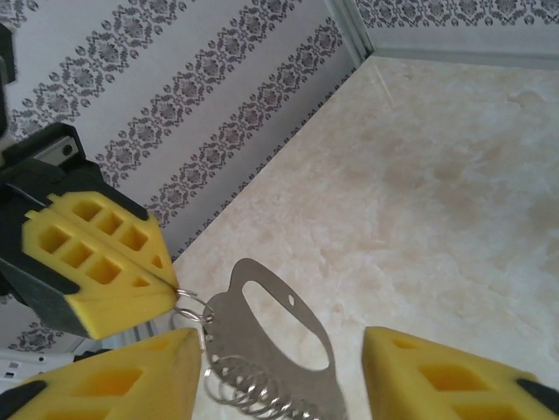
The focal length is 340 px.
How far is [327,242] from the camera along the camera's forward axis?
52.2 centimetres

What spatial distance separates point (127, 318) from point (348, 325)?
334mm

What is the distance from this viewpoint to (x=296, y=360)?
1.434ft

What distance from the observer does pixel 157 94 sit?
64.3cm

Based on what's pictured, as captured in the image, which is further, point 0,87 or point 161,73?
point 161,73

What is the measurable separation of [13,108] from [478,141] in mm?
710

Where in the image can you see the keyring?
[254, 274]

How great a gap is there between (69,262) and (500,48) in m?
0.671

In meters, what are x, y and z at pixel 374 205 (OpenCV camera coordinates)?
(0.141, -0.013, 0.512)

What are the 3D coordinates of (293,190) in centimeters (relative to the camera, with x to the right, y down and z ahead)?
(2.5, -4.3, 63.9)

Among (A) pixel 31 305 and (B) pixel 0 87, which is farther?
(A) pixel 31 305

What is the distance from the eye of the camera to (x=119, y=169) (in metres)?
0.663

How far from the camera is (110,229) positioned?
5.92 inches

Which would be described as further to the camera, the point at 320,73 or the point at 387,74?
the point at 320,73

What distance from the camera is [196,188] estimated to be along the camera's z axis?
0.760 m

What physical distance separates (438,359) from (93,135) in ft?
2.235

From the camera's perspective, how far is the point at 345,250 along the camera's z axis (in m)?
0.493

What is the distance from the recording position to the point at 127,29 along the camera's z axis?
578 millimetres
